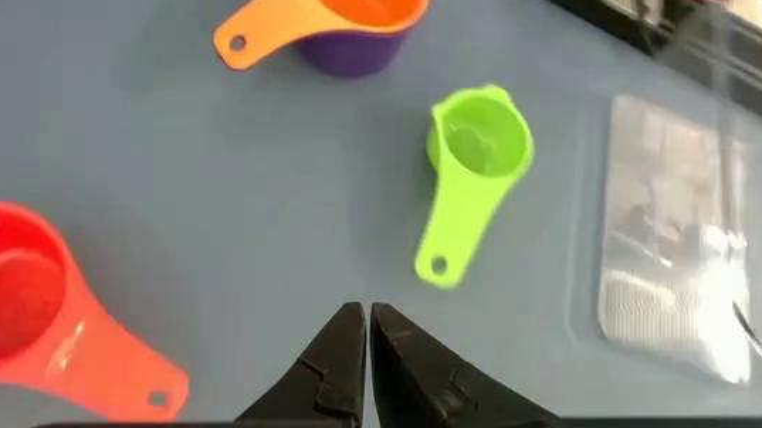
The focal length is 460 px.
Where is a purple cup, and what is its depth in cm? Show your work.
Pixel: (356, 50)
Endpoints: (301, 56), (396, 52)
Apparent span = √((396 − 301)² + (56 − 52)²) = 95 px
Actual span ≈ 6.5 cm
Depth = focal length × actual span ÷ apparent span = 460 × 6.5 ÷ 95 = 31.5 cm
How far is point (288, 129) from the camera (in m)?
0.30
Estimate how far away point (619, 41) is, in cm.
39.0
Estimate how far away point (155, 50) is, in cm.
30.1
